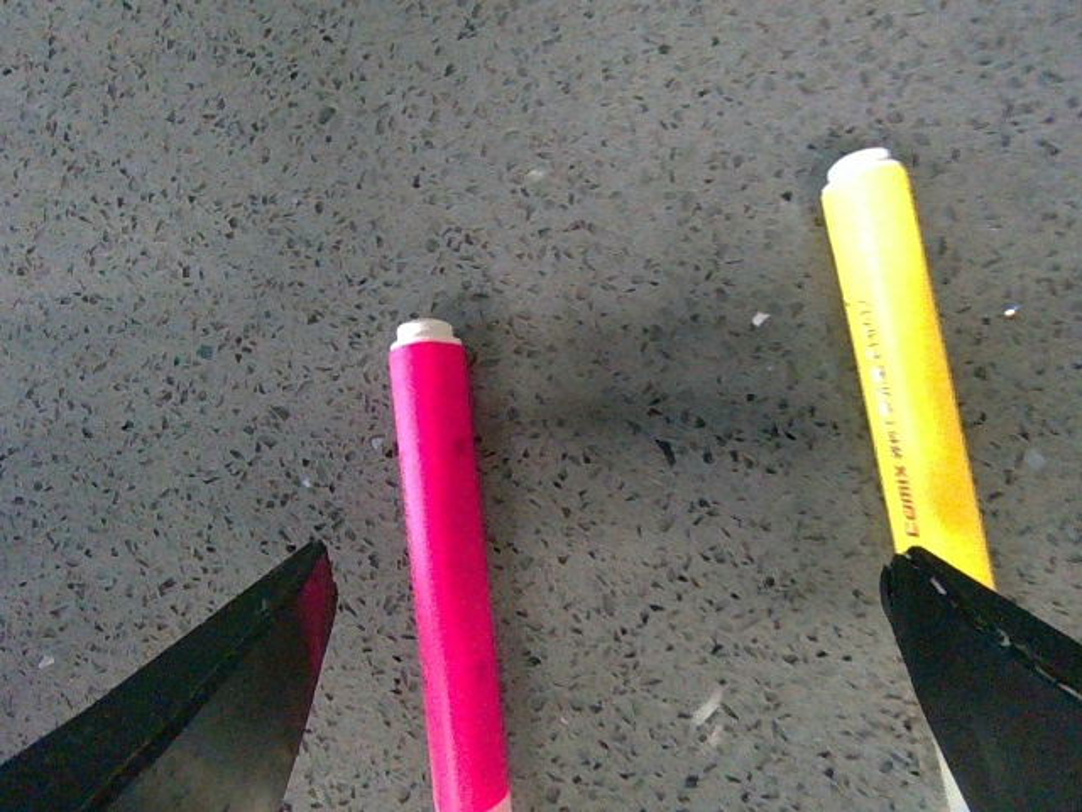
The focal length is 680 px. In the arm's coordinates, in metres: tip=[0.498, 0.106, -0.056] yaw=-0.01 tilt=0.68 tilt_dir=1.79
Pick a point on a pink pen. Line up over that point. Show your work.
Pink pen: pixel (430, 388)
Going straight down, the gripper lands at: (612, 549)
Error right in the picture: about -0.035 m
Error up in the picture: about 0.031 m
Picture right, in the arm's axes = (cos(yaw), sin(yaw)) = (cos(-0.01), sin(-0.01)) = (1.000, -0.010)
Picture up, in the arm's axes = (-sin(yaw), cos(yaw)) = (0.010, 1.000)
Move = error right * picture right + error up * picture up = -0.035 * (1.000, -0.010) + 0.031 * (0.010, 1.000) = (-0.035, 0.031) m
New position = tip + move = (0.498, 0.106) + (-0.035, 0.031) = (0.463, 0.137) m
Length of the move = sqrt((-0.035)^2 + 0.031^2) = 0.047 m
Lined up already (within 0.02 m)? 0.047 >= 0.02, so no
